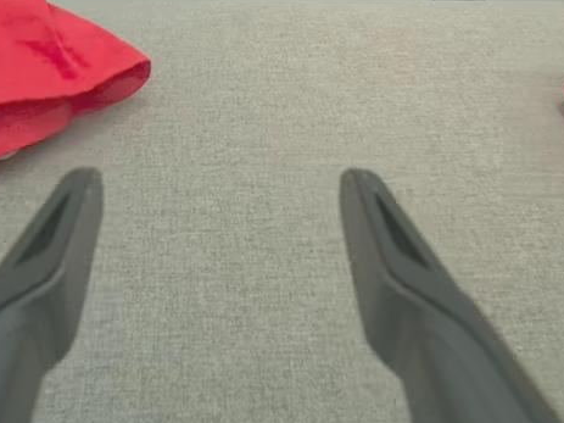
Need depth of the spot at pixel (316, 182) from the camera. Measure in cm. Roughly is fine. about 28 cm
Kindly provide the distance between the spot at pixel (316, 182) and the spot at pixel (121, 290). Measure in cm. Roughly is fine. about 10 cm
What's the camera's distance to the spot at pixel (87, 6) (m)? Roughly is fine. about 0.44 m
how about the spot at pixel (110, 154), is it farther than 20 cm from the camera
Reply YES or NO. YES
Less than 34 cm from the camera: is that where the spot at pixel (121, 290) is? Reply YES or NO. YES
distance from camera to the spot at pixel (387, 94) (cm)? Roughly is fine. about 35 cm
